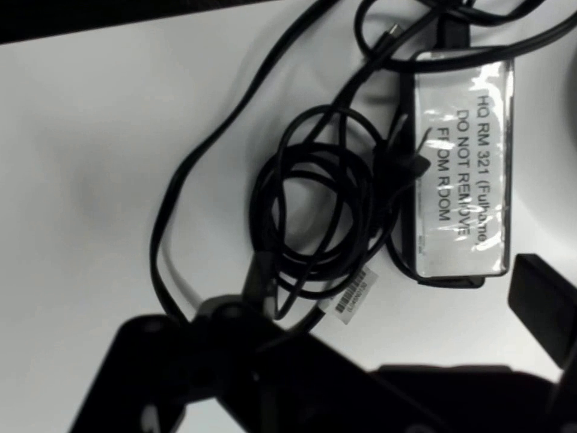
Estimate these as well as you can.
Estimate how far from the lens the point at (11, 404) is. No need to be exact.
Looking through the camera, the point at (11, 404) is about 0.27m away.

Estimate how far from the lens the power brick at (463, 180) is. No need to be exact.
Looking through the camera, the power brick at (463, 180) is about 0.20m away.

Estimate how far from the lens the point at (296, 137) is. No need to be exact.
Looking through the camera, the point at (296, 137) is about 0.23m away.

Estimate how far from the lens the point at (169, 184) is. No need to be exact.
Looking through the camera, the point at (169, 184) is about 0.24m away.

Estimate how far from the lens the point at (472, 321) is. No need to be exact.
Looking through the camera, the point at (472, 321) is about 0.24m away.

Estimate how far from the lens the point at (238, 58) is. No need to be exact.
Looking through the camera, the point at (238, 58) is about 0.24m away.

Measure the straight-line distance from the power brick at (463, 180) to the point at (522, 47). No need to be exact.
Measured in 3D, the distance from the power brick at (463, 180) to the point at (522, 47) is 0.06m.

